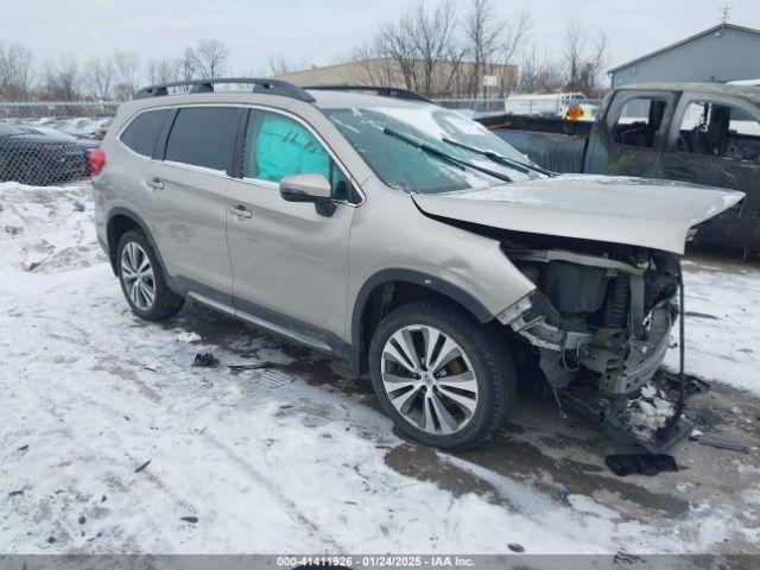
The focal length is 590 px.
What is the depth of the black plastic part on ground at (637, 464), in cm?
317.8
